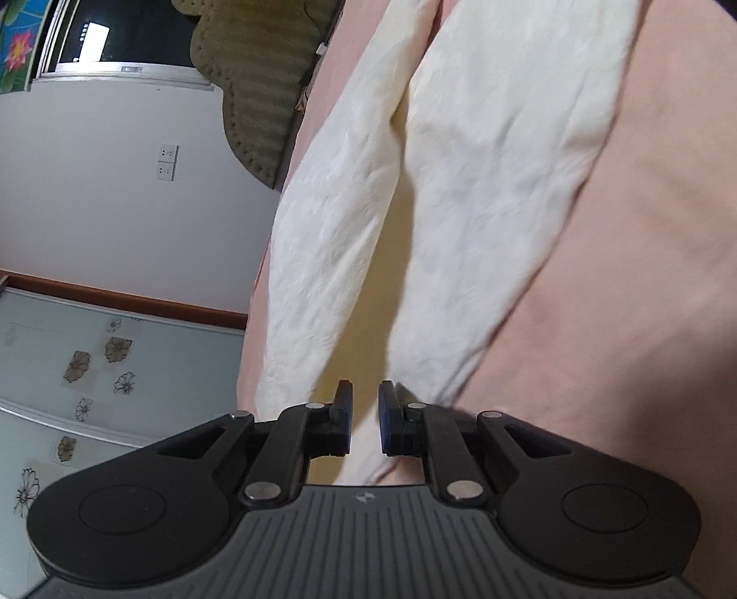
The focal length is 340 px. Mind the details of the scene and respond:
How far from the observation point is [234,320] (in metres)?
1.805

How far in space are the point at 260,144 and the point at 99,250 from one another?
1076mm

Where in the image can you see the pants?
[484,184]

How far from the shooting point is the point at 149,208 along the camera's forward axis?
4.518 ft

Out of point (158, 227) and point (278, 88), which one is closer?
point (278, 88)

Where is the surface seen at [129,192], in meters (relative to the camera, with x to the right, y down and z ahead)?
(-1.178, -0.572, 1.298)

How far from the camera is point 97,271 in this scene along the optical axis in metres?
1.473

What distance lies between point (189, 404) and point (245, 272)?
749mm

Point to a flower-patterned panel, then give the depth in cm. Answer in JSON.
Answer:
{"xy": [92, 360], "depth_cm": 123.9}

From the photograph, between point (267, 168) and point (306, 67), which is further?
point (267, 168)

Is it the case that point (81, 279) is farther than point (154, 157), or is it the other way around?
point (81, 279)

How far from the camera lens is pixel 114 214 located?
1335mm

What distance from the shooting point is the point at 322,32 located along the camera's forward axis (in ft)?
3.370

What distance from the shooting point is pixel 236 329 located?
1.802 metres

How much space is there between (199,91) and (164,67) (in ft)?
0.734

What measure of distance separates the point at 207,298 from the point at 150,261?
0.388 metres

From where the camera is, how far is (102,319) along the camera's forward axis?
144.2 centimetres

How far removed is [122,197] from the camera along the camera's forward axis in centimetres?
130.0

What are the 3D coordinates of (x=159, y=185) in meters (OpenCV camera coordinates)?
(-1.000, -0.589, 1.326)
